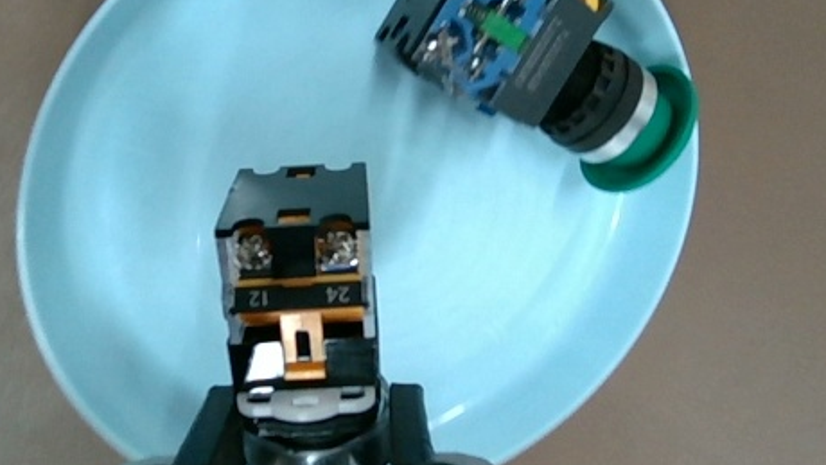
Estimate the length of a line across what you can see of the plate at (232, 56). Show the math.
True span ~ 17.6 cm
Opposite edges: (27, 156), (694, 165)
Apparent span = sqrt((694 - 27)**2 + (165 - 156)**2) = 667 px
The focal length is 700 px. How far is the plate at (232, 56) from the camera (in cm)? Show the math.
Depth = focal length * true span / apparent span = 700 * 17.6 / 667 = 18.5 cm
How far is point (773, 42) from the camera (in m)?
0.220
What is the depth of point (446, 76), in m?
0.160
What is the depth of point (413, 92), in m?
0.190
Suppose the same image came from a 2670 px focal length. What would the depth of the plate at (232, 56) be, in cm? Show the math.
Depth = focal length * true span / apparent span = 2670 * 17.6 / 667 = 70.5 cm
